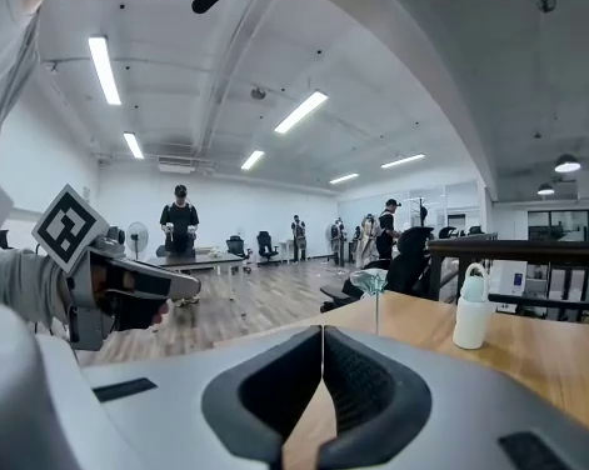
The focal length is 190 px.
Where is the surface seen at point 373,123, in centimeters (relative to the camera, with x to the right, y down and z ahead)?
(175.5, -263.2, 374.1)

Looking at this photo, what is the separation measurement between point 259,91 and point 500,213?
7341 mm

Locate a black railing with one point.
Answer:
(580,248)

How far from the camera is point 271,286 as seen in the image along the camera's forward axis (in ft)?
11.966

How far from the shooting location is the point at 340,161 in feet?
19.405

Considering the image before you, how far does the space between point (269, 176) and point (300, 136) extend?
185.3 cm

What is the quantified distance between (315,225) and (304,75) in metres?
4.682

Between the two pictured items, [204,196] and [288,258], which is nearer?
[204,196]

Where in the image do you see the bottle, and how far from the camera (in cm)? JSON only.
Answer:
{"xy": [472, 305], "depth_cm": 31.3}

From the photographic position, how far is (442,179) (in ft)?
13.288

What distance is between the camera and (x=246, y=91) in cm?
291.6

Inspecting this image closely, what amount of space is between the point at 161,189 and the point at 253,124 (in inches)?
124.22

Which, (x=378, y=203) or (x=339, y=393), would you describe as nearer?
(x=339, y=393)

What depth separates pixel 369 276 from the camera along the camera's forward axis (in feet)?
4.676

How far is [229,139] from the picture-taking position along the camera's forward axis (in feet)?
14.760

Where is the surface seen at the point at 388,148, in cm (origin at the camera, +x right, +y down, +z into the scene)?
(263.0, -253.4, 469.0)

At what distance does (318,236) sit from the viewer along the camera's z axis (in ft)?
21.769

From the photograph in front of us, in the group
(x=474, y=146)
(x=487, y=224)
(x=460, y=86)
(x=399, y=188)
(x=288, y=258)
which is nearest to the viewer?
(x=460, y=86)

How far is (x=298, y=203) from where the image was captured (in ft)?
21.158
